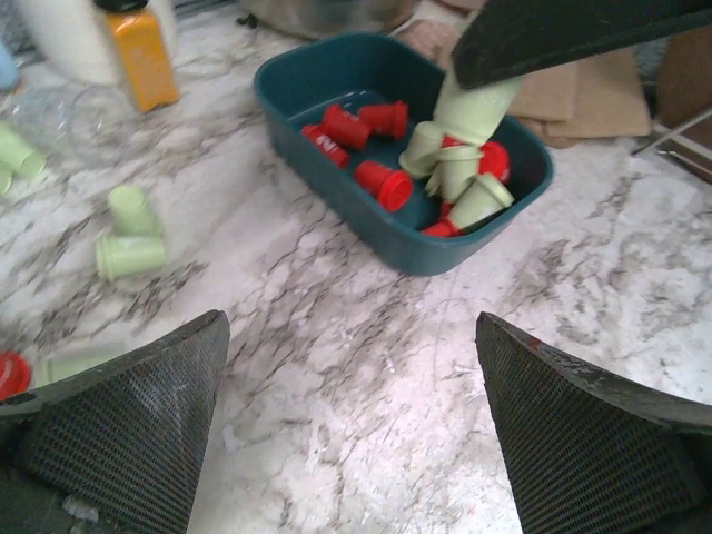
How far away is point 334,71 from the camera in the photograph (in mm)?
427

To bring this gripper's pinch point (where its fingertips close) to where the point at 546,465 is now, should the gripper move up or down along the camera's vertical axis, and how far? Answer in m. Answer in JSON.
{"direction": "down", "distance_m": 0.025}

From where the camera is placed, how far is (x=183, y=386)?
0.111 metres

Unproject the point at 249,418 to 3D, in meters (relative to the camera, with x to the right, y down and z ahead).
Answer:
(-0.067, 0.095, 0.276)

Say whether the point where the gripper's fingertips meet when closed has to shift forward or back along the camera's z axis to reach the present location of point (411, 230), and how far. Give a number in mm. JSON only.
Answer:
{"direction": "forward", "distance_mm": 139}

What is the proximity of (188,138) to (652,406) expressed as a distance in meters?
0.419

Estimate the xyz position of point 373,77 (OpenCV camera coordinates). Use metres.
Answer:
(0.018, -0.197, 0.447)

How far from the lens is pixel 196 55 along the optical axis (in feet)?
1.566

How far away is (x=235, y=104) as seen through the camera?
0.439 m

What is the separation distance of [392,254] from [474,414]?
12.6 cm

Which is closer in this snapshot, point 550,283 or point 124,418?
point 124,418

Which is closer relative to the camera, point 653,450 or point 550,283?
point 653,450

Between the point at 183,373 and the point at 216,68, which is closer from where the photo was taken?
the point at 183,373

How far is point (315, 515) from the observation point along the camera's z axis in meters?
0.250

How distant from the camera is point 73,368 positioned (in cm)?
25.3

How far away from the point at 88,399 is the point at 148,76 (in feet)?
1.305

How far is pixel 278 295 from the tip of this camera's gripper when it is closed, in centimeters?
18.4

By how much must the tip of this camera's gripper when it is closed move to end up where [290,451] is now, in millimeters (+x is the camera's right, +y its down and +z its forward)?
(-34, 95, 118)

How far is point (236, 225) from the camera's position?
14.06 inches

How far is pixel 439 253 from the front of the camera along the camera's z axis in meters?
0.297

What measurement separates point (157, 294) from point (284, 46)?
0.340 metres

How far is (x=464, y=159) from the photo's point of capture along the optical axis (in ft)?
1.078

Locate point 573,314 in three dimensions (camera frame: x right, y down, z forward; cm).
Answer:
(17.3, 3.6, 34.5)

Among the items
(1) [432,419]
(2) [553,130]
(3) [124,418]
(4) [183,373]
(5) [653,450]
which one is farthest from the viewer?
(2) [553,130]

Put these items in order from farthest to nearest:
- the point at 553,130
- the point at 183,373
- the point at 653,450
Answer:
1. the point at 553,130
2. the point at 183,373
3. the point at 653,450

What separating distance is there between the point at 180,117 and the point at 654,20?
0.400 m

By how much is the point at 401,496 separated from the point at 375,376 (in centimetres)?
7.6
